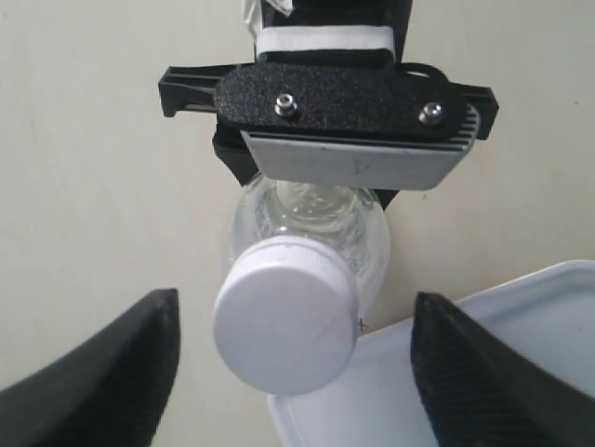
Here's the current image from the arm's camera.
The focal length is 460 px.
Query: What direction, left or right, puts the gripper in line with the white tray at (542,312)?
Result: Right.
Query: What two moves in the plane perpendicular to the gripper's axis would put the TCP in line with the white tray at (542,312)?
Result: Right: 6.5 inches; down: 4.2 inches.
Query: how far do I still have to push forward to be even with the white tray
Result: 6.5 inches.
